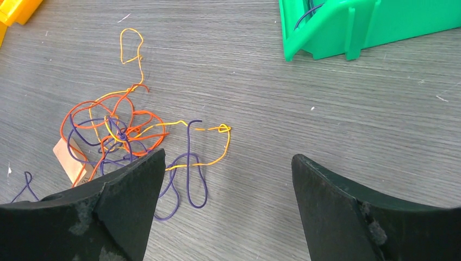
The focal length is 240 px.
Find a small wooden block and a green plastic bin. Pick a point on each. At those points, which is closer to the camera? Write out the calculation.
Small wooden block: at (71, 165), depth ~ 29.2 cm
Green plastic bin: at (351, 25), depth ~ 16.3 cm
Compare the depths: 16.3 < 29.2
Closer to the camera: green plastic bin
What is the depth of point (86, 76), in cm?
34.9
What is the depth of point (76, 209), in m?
0.066
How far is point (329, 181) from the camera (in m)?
0.096
